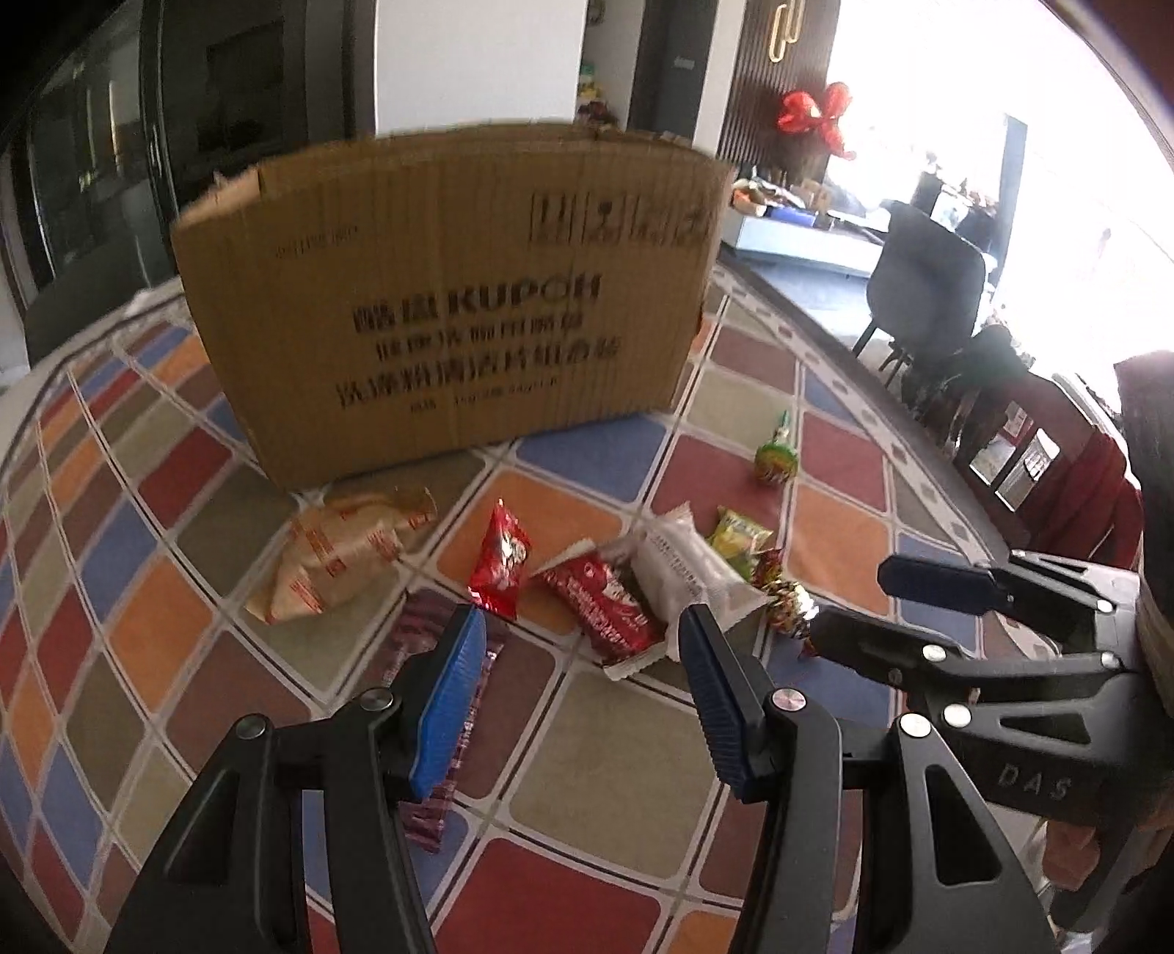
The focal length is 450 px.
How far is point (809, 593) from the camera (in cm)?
19.6
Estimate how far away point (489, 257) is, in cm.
14.8
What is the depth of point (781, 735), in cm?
6.7
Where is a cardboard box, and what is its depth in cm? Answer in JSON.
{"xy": [393, 299], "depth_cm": 14.6}
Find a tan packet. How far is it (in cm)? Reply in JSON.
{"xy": [340, 544], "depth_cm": 14.2}
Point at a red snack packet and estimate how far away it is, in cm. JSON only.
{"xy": [495, 581], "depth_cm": 16.8}
